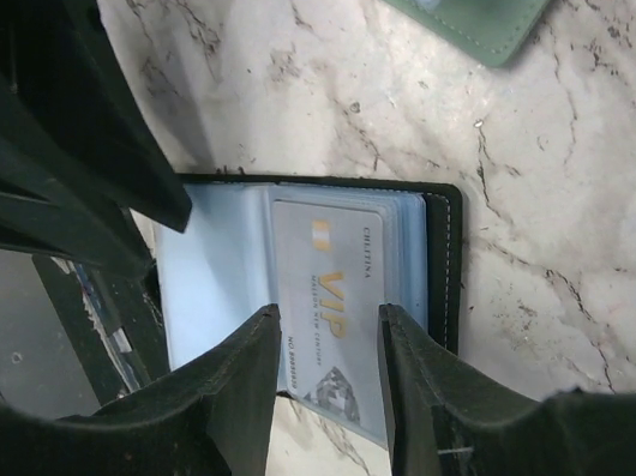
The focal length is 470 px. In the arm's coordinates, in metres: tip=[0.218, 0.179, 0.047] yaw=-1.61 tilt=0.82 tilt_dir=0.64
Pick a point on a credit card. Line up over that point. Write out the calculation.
Credit card: pixel (330, 273)
Where the gripper would land: (367, 295)
Gap right in the image ~ -0.016 m
Gap up in the image ~ 0.005 m
Image right, in the arm's axes = (cos(yaw), sin(yaw)) = (cos(-1.61), sin(-1.61)) = (-0.039, -0.999)
Image up, in the arm's axes = (-sin(yaw), cos(yaw)) = (0.999, -0.039)
Move = gap right * image right + gap up * image up = -0.016 * (-0.039, -0.999) + 0.005 * (0.999, -0.039) = (0.006, 0.016) m
Target = tip + move = (0.218, 0.179) + (0.006, 0.016) = (0.224, 0.195) m
Length of the move = sqrt(0.006**2 + 0.016**2) = 0.017 m
Already lined up (within 0.02 m)? 0.017 < 0.02, so yes
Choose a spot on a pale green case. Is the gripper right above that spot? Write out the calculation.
Pale green case: pixel (487, 13)
Where the gripper would land: (367, 295)
Gap right in the image ~ 0.037 m
Gap up in the image ~ 0.088 m
Image right, in the arm's axes = (cos(yaw), sin(yaw)) = (cos(-1.61), sin(-1.61)) = (-0.039, -0.999)
Image up, in the arm's axes = (-sin(yaw), cos(yaw)) = (0.999, -0.039)
Move = gap right * image right + gap up * image up = 0.037 * (-0.039, -0.999) + 0.088 * (0.999, -0.039) = (0.086, -0.040) m
Target = tip + move = (0.218, 0.179) + (0.086, -0.040) = (0.304, 0.139) m
Length of the move = sqrt(0.086**2 + (-0.040)**2) = 0.095 m
Lined up (within 0.02 m)? 0.095 >= 0.02, so no
